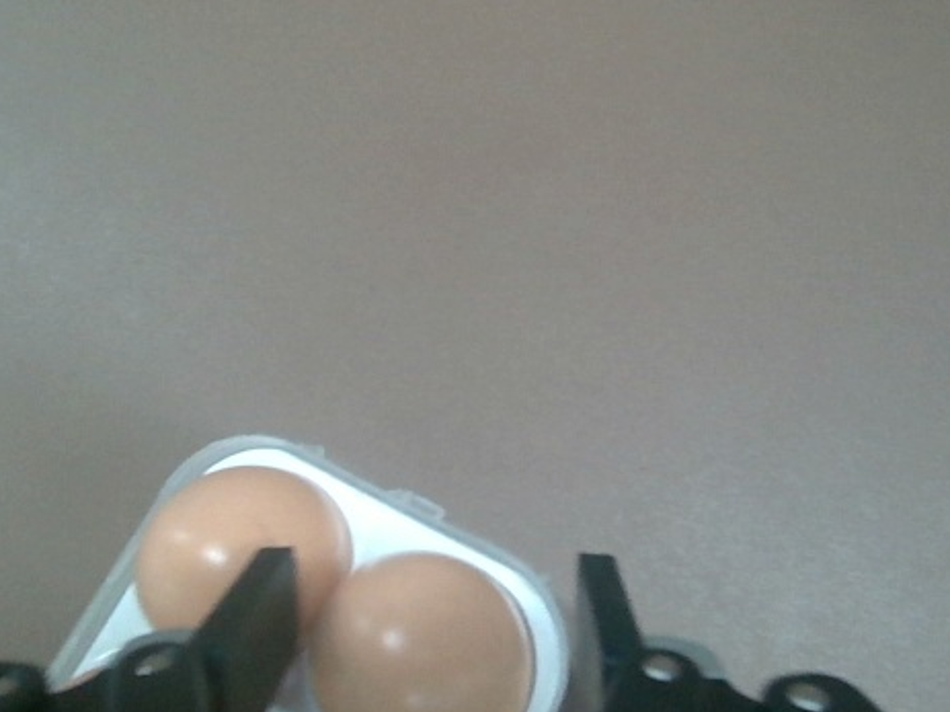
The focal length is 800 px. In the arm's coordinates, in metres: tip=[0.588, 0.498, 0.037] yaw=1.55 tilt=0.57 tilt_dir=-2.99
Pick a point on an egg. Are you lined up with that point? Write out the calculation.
Egg: at (425, 659)
Spot straight below the gripper: (439, 600)
Offset right in the image ~ -0.001 m
Offset up in the image ~ -0.012 m
Image right, in the arm's axes = (cos(yaw), sin(yaw)) = (cos(1.55), sin(1.55)) = (0.021, 1.000)
Image up, in the arm's axes = (-sin(yaw), cos(yaw)) = (-1.000, 0.021)
Move = offset right * image right + offset up * image up = -0.001 * (0.021, 1.000) + (-0.012) * (-1.000, 0.021) = (0.012, -0.001) m
Goal = tip + move = (0.588, 0.498) + (0.012, -0.001) = (0.600, 0.497) m
Distance to move = sqrt(0.012**2 + (-0.001)**2) = 0.012 m
Lined up (within 0.02 m)? 0.012 < 0.02, so yes
